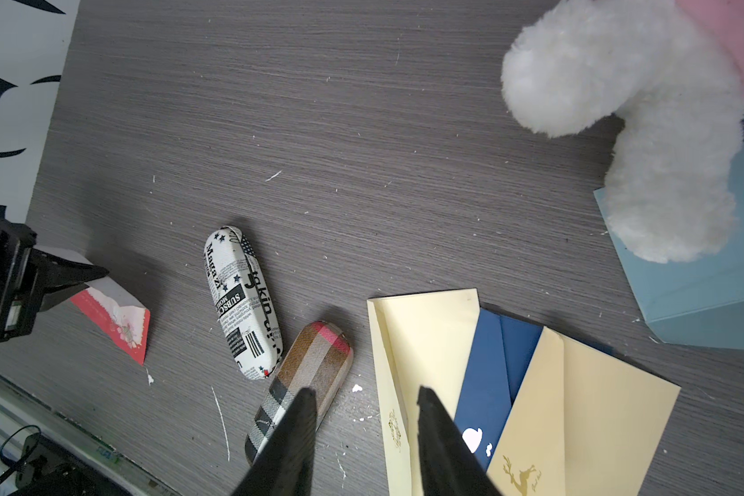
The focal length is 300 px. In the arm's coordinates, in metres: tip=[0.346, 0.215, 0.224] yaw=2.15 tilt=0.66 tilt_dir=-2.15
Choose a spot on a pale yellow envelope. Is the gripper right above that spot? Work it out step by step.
Pale yellow envelope: pixel (421, 326)
Spot straight below the gripper: (436, 317)
Offset right in the image: about -0.014 m
Offset up in the image: about -0.009 m
Image right, in the arm's axes = (cos(yaw), sin(yaw)) = (cos(2.15), sin(2.15)) = (-0.547, 0.837)
Image up, in the arm's axes = (-sin(yaw), cos(yaw)) = (-0.837, -0.547)
Move = offset right * image right + offset up * image up = -0.014 * (-0.547, 0.837) + (-0.009) * (-0.837, -0.547) = (0.015, -0.007) m
New position = tip + move = (0.346, 0.215) + (0.015, -0.007) = (0.361, 0.208) m
Distance to move = sqrt(0.015^2 + (-0.007)^2) = 0.017 m
Lined up (within 0.02 m)? 0.017 < 0.02, so yes
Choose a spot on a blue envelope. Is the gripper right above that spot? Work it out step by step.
Blue envelope: pixel (504, 337)
Spot straight below the gripper: (436, 317)
Offset right in the image: about 0.060 m
Offset up in the image: about -0.014 m
Image right, in the arm's axes = (cos(yaw), sin(yaw)) = (cos(2.15), sin(2.15)) = (-0.547, 0.837)
Image up, in the arm's axes = (-sin(yaw), cos(yaw)) = (-0.837, -0.547)
Move = offset right * image right + offset up * image up = 0.060 * (-0.547, 0.837) + (-0.014) * (-0.837, -0.547) = (-0.021, 0.058) m
New position = tip + move = (0.346, 0.215) + (-0.021, 0.058) = (0.325, 0.273) m
Distance to move = sqrt((-0.021)^2 + 0.058^2) = 0.062 m
Lined up (within 0.02 m)? 0.062 >= 0.02, so no
